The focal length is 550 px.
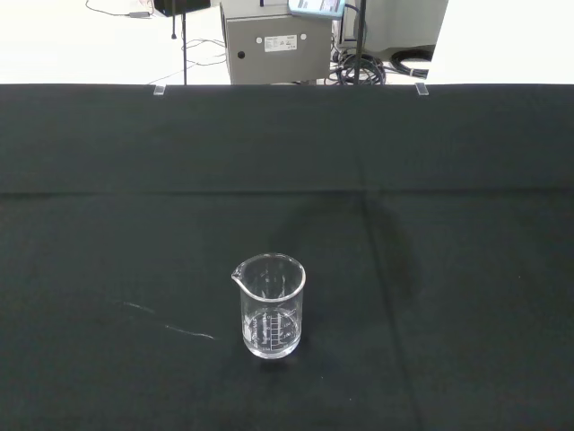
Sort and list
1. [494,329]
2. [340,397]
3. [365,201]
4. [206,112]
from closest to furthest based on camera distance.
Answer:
1. [340,397]
2. [494,329]
3. [365,201]
4. [206,112]

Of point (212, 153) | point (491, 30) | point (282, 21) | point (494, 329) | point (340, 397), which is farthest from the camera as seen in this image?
point (282, 21)

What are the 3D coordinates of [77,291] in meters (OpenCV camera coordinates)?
(-0.253, 0.090, 0.659)

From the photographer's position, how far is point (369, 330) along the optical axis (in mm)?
621

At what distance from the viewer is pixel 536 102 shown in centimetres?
102.8

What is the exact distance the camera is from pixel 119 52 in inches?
110.79

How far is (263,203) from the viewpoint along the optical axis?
0.790 m

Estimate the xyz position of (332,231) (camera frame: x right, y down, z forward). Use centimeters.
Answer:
(5.9, 2.0, 74.7)

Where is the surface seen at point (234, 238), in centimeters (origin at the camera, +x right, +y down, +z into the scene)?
(-7.3, 2.9, 73.3)

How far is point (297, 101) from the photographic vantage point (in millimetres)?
1019

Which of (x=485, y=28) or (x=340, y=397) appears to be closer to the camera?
(x=340, y=397)

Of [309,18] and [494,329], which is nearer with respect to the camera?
[494,329]

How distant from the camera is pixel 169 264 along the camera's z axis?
2.280 ft

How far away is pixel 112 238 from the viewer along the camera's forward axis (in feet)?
2.392

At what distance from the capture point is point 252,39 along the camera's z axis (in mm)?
2108

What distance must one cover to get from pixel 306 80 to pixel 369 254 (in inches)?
65.72

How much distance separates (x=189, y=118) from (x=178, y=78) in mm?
1753

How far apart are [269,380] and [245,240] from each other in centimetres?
21.5

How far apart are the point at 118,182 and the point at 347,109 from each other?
1.408 ft

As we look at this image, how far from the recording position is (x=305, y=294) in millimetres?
660

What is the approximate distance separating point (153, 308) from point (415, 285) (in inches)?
12.42

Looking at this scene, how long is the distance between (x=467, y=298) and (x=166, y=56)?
246.5 centimetres

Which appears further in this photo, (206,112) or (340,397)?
(206,112)
